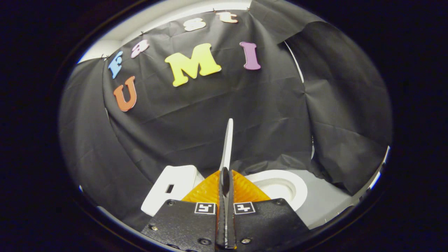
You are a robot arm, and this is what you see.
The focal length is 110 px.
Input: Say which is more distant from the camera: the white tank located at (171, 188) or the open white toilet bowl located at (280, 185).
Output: open white toilet bowl
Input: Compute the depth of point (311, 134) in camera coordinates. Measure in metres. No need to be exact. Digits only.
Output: 0.87
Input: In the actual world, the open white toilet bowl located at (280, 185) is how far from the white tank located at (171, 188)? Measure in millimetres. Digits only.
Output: 553
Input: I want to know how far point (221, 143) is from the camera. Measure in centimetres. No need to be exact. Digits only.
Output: 102
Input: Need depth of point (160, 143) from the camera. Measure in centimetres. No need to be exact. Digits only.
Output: 95
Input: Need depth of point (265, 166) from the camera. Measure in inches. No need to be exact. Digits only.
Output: 44
